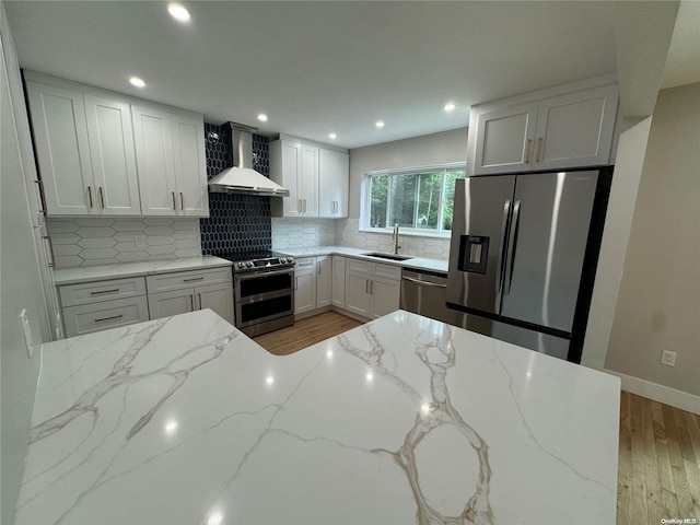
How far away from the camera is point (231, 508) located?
1.59 ft

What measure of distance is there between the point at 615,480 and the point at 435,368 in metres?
0.46

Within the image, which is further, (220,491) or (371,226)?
(371,226)

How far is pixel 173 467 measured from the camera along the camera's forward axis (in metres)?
0.56

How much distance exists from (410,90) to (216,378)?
227cm

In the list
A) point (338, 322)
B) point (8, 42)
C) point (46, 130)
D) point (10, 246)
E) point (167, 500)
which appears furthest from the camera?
point (338, 322)

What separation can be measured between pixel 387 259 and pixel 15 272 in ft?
9.70

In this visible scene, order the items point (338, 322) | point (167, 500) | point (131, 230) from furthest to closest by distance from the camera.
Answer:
point (338, 322) → point (131, 230) → point (167, 500)

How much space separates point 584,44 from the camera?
1.52 meters

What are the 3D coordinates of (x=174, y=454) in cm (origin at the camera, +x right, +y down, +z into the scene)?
(-37, 41, 59)

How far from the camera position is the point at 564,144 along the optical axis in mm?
2033

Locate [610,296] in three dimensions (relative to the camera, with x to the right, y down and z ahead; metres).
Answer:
(1.67, 0.22, 1.79)

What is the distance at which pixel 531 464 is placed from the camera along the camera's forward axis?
59 cm

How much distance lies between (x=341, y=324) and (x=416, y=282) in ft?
3.96

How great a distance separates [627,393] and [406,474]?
287cm

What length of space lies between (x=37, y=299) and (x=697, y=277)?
12.6 ft

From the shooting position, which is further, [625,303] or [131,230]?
[131,230]

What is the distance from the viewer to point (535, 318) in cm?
209

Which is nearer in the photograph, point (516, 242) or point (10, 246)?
point (10, 246)

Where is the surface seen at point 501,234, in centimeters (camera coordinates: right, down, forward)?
(117, -22, 217)

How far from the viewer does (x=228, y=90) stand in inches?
86.7

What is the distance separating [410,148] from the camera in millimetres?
3502

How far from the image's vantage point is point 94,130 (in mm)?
2236
